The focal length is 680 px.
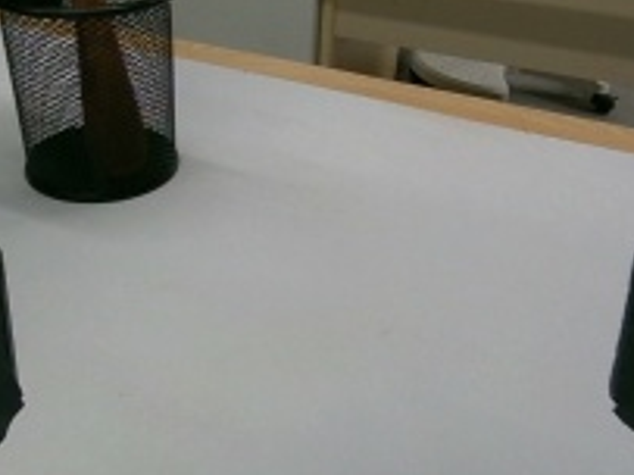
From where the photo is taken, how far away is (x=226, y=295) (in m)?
0.279

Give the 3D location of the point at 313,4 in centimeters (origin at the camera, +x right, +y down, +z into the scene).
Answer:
(-1.0, -52.4, 153.0)

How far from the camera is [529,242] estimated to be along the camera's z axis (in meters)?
0.329

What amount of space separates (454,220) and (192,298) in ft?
0.457

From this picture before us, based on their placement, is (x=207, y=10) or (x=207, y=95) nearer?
(x=207, y=95)

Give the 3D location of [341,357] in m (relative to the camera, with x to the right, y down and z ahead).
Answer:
(0.009, 0.044, 0.253)

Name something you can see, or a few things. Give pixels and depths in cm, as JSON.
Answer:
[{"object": "cup", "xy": [95, 79], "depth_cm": 30.1}]

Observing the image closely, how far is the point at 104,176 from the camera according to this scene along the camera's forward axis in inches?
12.94

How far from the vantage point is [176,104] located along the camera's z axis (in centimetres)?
44.5

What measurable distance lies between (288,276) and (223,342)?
49mm

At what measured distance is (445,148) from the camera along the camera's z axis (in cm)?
40.9

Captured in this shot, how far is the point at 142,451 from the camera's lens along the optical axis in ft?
0.688

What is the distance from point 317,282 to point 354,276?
17 millimetres

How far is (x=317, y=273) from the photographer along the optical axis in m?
0.297

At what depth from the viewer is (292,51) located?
1.609m

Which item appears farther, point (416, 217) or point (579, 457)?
point (416, 217)

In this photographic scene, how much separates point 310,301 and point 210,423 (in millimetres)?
75
